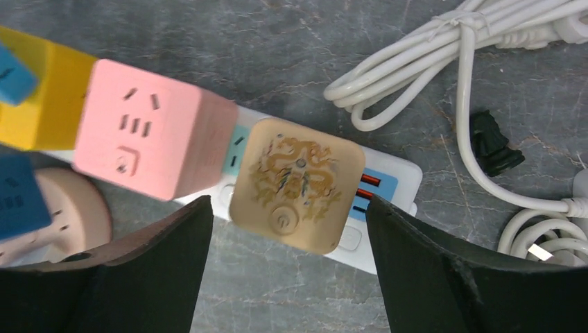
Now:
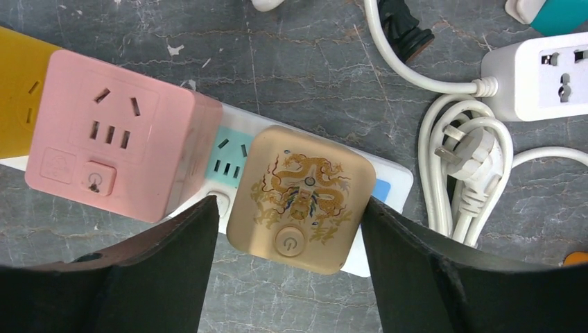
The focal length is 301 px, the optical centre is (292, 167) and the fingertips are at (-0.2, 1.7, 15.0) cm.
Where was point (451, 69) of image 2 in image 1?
[539, 183]
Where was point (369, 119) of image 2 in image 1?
[448, 222]
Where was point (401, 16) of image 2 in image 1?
[490, 134]
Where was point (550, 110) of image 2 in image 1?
out of view
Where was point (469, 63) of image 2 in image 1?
[559, 178]
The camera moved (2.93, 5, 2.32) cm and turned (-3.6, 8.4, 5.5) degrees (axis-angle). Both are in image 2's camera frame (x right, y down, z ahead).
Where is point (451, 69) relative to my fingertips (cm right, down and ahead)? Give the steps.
Match in image 1: (539, 183)
Lens distortion: small
Corrected for the turn = (539, 183) rotated by (3.6, -8.4, -5.5) degrees = (472, 144)
Parallax in y = 144 − 69 = 75 px
Pixels from centre = 144 − 167 = -23 px
Depth = (focal length × move down − pixels from centre × move ahead) ÷ parallax = (301 × 5 − (-23) × 2.32) ÷ 75 = (1505 − (-53.36)) ÷ 75 = 1558.36 ÷ 75 = 20.8 cm
Right of the camera ≈ 11.2 cm
Down from the camera ≈ -6.8 cm
From the fingertips = (right, down, depth) − fingertips = (11.2, -6.8, 20.8) − (-0.2, 1.7, 15.0) = (11.4, -8.5, 5.8) cm
Is that point where the fingertips would close? no
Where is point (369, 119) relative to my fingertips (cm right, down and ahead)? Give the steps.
Match in image 1: (448, 222)
Lens distortion: small
Corrected for the turn = (448, 222) rotated by (3.6, -8.4, -5.5) degrees = (398, 188)
Parallax in y = 188 − 119 = 69 px
Pixels from centre = 188 − 167 = 21 px
Depth = (focal length × move down − pixels from centre × move ahead) ÷ parallax = (301 × 5 − 21 × 2.32) ÷ 69 = (1505 − 48.72) ÷ 69 = 1456.28 ÷ 69 = 21.1 cm
Right of the camera = (x − centre x) × depth ÷ focal length = (369 − 292) × 21.1 ÷ 301 = 5.4 cm
Down from the camera = (y − centre y) × depth ÷ focal length = (119 − 167) × 21.1 ÷ 301 = -3.4 cm
From the fingertips = (right, down, depth) − fingertips = (5.4, -3.4, 21.1) − (-0.2, 1.7, 15.0) = (5.6, -5.1, 6.1) cm
Is that point where the fingertips would close? no
